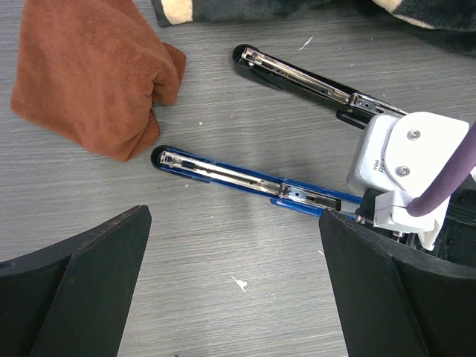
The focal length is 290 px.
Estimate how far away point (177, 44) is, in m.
0.336
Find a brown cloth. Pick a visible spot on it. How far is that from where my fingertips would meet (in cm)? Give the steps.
Where the fingertips would meet: pixel (233, 212), depth ≈ 14.9 cm
Brown cloth: pixel (94, 66), depth ≈ 25.0 cm
Ahead = object depth - fingertip depth = 25.0 - 14.9 = 10.1 cm
Right of the fingertips ≈ -12.2 cm
Down from the fingertips ≈ -11.5 cm
Straight-line distance = √(ahead² + right² + down²) = √(10.1² + (-12.2)² + (-11.5)²) = 19.6 cm
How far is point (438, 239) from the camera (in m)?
0.176
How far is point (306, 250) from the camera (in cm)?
33.7
